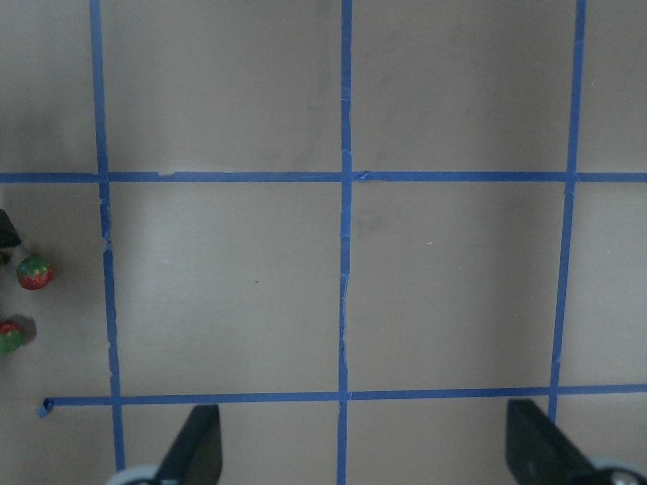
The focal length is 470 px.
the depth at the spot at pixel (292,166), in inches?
It's about 18.8 in away.
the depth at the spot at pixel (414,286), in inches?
It's about 19.9 in away.
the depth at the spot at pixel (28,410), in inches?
It's about 19.8 in away.
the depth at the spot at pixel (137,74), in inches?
It's about 18.0 in away.
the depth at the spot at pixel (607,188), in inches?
It's about 19.7 in away.
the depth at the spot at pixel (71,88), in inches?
It's about 18.0 in away.
